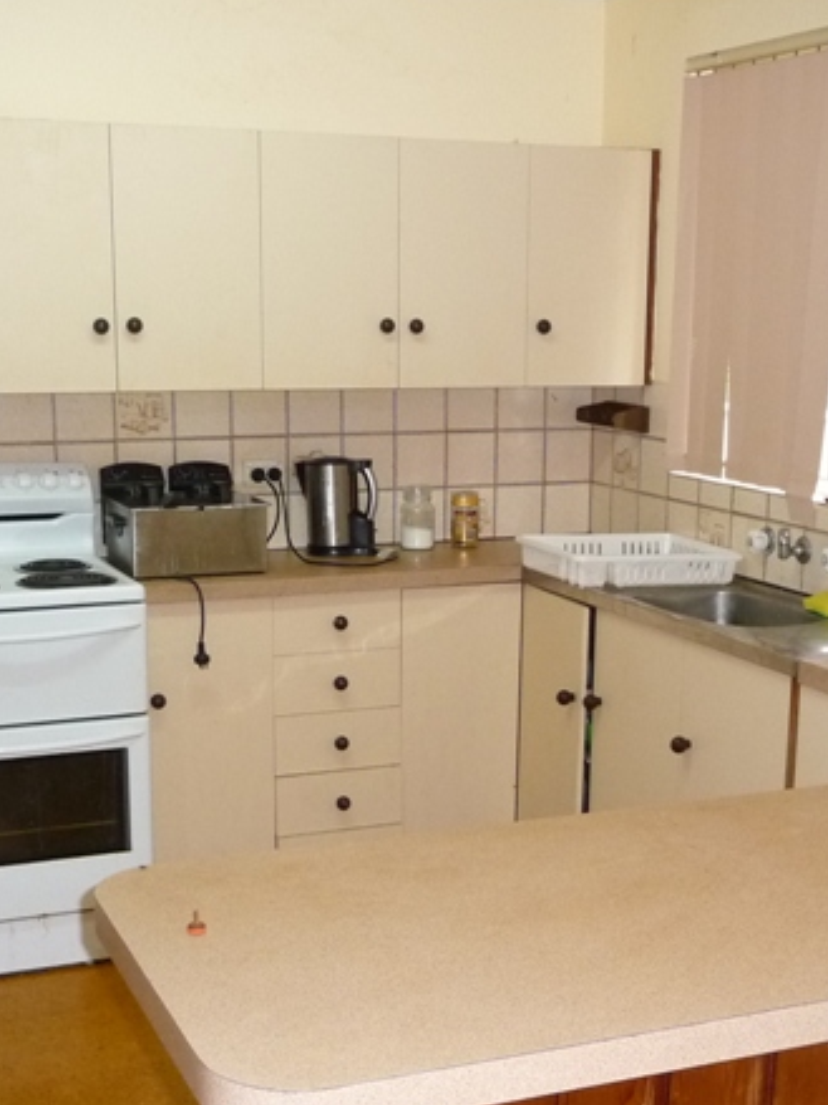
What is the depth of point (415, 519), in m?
4.424
